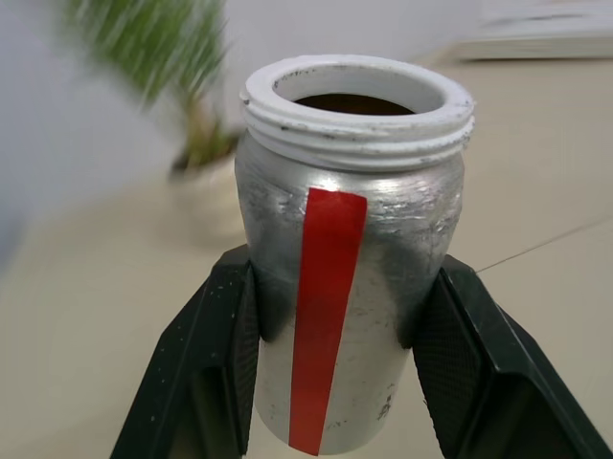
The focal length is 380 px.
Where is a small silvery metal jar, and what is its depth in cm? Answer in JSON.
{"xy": [350, 196], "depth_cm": 5.9}
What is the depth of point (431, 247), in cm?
6.6
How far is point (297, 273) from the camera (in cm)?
6.7
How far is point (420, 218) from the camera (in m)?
0.062
